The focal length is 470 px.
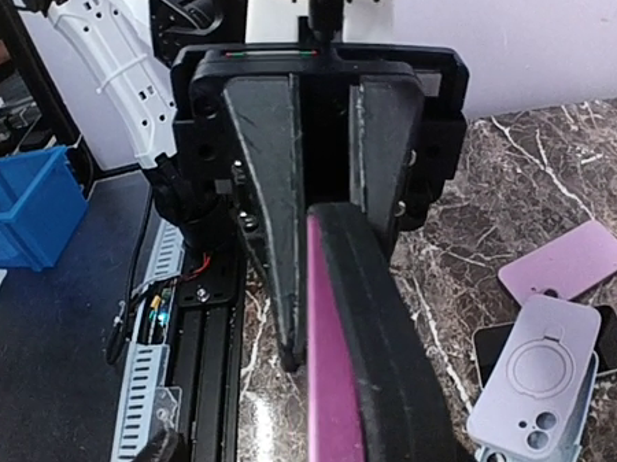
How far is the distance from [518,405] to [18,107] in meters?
1.235

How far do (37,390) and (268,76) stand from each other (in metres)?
0.495

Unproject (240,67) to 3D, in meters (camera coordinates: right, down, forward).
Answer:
(-0.021, -0.049, 0.136)

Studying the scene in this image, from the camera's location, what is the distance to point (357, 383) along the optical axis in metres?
0.059

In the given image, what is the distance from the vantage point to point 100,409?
1.410ft

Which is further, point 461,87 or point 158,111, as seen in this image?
point 158,111

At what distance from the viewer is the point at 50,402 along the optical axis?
445mm

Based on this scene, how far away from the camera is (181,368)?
1.477 feet

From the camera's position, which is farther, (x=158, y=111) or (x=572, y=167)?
(x=572, y=167)

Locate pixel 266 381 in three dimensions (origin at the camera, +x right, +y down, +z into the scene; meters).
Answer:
(-0.039, 0.142, 0.426)

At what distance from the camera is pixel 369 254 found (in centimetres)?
8.0

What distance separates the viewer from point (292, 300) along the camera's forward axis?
10.3 cm

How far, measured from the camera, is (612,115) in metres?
0.584

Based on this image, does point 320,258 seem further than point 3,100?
No

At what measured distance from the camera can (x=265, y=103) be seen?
128mm

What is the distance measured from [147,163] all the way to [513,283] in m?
0.380

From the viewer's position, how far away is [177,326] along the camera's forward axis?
0.492m

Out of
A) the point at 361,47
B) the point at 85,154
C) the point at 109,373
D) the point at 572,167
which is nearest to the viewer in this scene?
the point at 361,47

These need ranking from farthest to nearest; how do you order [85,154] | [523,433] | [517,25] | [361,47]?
[85,154], [517,25], [523,433], [361,47]

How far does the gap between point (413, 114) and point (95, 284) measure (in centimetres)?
53.7

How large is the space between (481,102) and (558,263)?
13.30 inches

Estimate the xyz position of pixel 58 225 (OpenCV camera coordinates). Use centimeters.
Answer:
(-35.8, -0.6, 60.9)

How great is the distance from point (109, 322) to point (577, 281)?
20.16 inches
